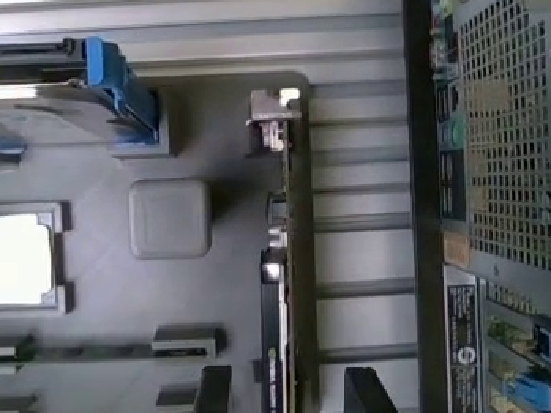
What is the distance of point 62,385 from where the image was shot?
360mm

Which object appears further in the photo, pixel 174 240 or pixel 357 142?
pixel 357 142

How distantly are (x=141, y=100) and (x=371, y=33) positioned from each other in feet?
0.517

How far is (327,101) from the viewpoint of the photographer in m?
0.368

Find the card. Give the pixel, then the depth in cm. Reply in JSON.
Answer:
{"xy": [283, 284], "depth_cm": 29.2}

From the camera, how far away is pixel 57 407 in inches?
14.18

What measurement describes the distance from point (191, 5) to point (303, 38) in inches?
2.70

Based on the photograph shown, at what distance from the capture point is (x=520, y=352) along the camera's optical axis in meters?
0.316

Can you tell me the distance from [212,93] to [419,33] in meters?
0.121

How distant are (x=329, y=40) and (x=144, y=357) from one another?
0.211m

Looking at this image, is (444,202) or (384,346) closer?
(444,202)

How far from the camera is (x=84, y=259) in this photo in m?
0.357

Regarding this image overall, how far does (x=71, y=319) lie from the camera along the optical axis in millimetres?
358

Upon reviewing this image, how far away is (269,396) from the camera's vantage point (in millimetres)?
297

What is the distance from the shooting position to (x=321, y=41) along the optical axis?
36.6cm

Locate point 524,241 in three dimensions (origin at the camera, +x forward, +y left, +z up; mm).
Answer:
(255, -100, -14)

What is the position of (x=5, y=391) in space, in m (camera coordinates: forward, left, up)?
(0.357, 0.158, -0.108)

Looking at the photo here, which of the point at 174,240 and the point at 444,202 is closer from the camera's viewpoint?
the point at 174,240
